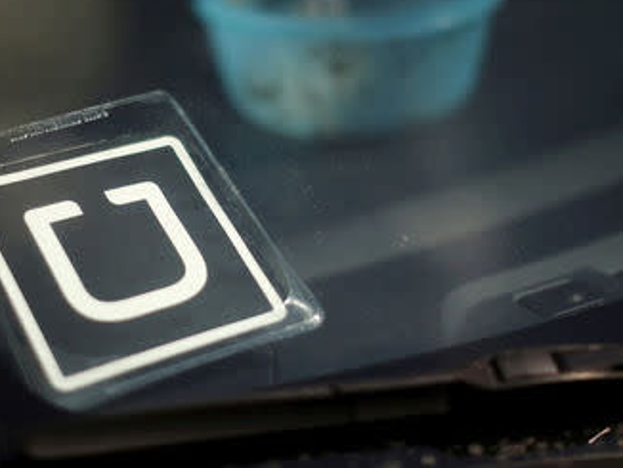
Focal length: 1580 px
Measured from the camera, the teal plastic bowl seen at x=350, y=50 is 77.1 centimeters away.
